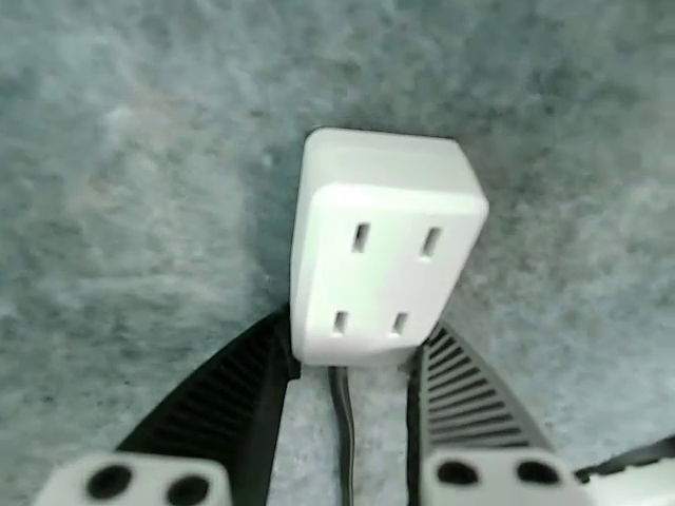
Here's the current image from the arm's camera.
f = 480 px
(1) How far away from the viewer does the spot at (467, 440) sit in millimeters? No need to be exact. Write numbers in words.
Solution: Eighty-five millimetres.
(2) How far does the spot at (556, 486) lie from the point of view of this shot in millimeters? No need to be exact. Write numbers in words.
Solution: Seventy-four millimetres.
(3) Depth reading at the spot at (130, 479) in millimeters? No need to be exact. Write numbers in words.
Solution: Seventy-three millimetres.
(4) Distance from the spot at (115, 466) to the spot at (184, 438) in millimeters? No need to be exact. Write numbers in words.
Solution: Thirteen millimetres.
